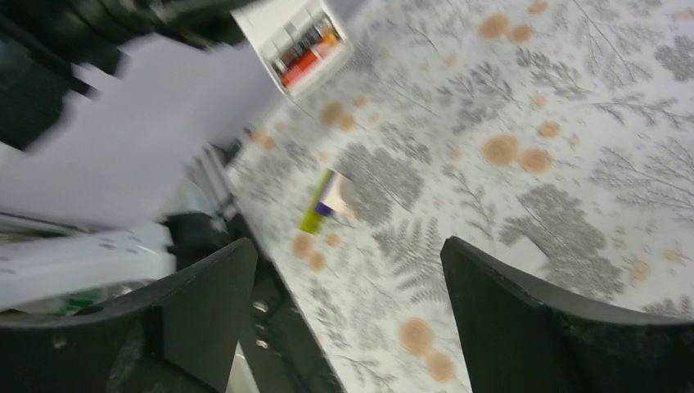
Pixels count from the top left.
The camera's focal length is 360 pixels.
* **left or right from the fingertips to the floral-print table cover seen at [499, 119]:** right
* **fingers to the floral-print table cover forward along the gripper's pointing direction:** 10.6 inches
